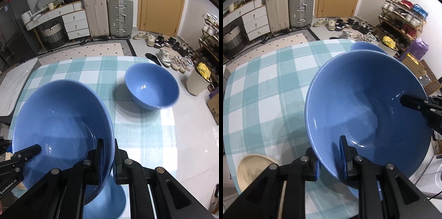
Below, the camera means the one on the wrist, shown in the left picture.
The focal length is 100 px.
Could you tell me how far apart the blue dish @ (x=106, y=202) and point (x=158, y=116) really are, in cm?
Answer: 29.9
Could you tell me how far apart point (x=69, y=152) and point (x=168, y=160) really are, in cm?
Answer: 27.6
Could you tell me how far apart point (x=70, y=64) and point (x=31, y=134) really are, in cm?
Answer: 41.1
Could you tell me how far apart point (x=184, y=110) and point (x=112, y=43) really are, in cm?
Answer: 128.3
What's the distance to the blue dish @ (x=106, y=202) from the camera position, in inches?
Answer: 7.3
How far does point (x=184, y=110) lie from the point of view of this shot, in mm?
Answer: 796
